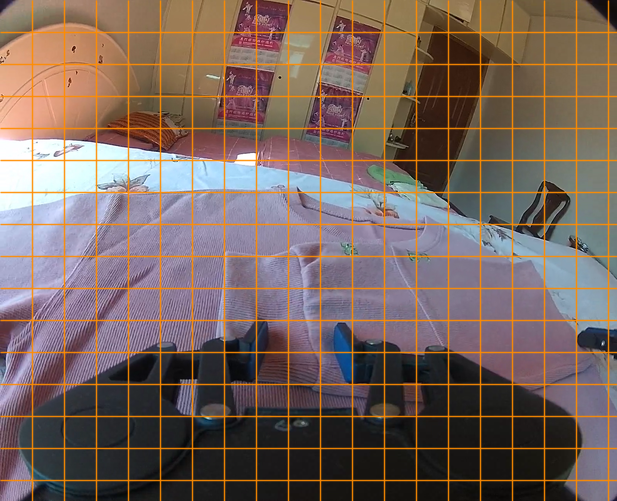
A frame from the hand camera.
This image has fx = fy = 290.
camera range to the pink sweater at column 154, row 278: 0.16 meters
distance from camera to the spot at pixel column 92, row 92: 0.94 meters
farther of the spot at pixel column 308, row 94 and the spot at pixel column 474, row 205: the spot at pixel column 474, row 205
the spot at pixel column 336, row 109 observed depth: 2.10 meters
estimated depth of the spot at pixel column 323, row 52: 1.80 meters
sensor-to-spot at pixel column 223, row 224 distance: 0.23 meters
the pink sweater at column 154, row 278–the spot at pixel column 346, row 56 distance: 2.38 meters
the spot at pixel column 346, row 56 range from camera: 1.83 meters
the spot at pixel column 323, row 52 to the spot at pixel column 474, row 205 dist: 2.26 meters
